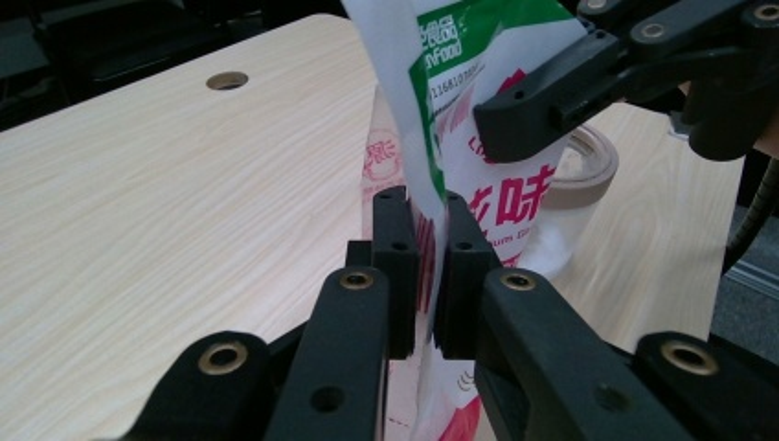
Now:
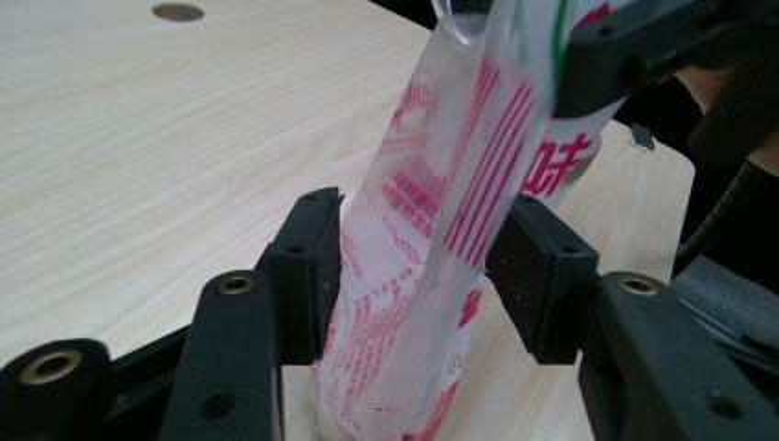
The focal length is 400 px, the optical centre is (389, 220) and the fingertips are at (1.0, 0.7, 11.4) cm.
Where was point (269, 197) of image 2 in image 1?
[325, 243]
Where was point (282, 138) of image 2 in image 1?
[329, 186]
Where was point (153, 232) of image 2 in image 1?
[236, 287]
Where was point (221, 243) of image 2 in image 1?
[291, 290]
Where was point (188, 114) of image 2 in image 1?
[249, 176]
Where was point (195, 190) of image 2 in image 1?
[264, 245]
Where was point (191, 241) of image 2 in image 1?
[267, 291]
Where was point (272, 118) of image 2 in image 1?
[319, 167]
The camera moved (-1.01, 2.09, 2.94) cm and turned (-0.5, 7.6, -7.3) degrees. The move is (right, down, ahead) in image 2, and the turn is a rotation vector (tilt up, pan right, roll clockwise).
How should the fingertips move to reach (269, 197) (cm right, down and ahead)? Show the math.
Same point in image 1: (325, 243)
Lens distortion: small
Corrected for the turn = (325, 243) rotated by (0.5, -7.6, 7.3) degrees = (267, 228)
Shift in y = 228 - 197 = 31 px
Pixels from centre = 228 - 220 = 8 px
Depth = (focal length * move down - pixels from centre * move ahead) / shift = (400 * 2.09 - 8 * 2.94) / 31 = (836 - 23.52) / 31 = 812.48 / 31 = 26.2 cm
Right of the camera = (x - centre x) * depth / focal length = (269 - 389) * 26.2 / 400 = -7.9 cm
Down from the camera = (y - centre y) * depth / focal length = (197 - 220) * 26.2 / 400 = -1.5 cm
From the fingertips = (right, down, depth) - fingertips = (-7.9, -1.5, 26.2) - (1.0, 0.7, 11.4) = (-8.9, -2.2, 14.8) cm
Would closing now pinch that exact spot? no
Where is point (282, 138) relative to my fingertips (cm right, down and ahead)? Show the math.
Same point in image 1: (329, 186)
Lens distortion: small
Corrected for the turn = (329, 186) rotated by (0.5, -7.6, 7.3) degrees = (279, 170)
Shift in y = 170 - 138 = 32 px
Pixels from centre = 170 - 220 = -50 px
Depth = (focal length * move down - pixels from centre * move ahead) / shift = (400 * 2.09 - (-50) * 2.94) / 32 = (836 - (-147)) / 32 = 983 / 32 = 30.7 cm
Right of the camera = (x - centre x) * depth / focal length = (282 - 389) * 30.7 / 400 = -8.2 cm
Down from the camera = (y - centre y) * depth / focal length = (138 - 220) * 30.7 / 400 = -6.3 cm
From the fingertips = (right, down, depth) - fingertips = (-8.2, -6.3, 30.7) - (1.0, 0.7, 11.4) = (-9.2, -7.0, 19.3) cm
Would closing now pinch that exact spot? no
